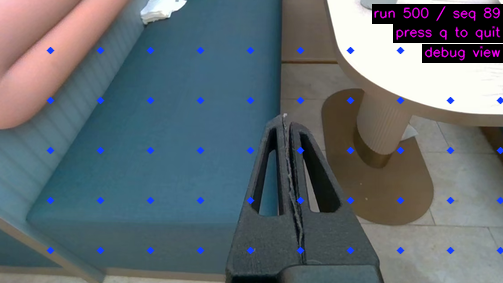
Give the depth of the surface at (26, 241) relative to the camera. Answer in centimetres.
Approximately 59.1 cm.
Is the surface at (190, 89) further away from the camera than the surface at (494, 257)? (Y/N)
N.
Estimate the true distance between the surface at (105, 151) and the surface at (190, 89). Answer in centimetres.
It comes to 26.6 cm.
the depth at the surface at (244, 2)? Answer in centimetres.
The depth is 113.7 cm.
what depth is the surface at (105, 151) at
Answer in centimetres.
The depth is 65.4 cm.
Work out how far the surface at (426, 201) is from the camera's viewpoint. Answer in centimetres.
103.3 cm from the camera.
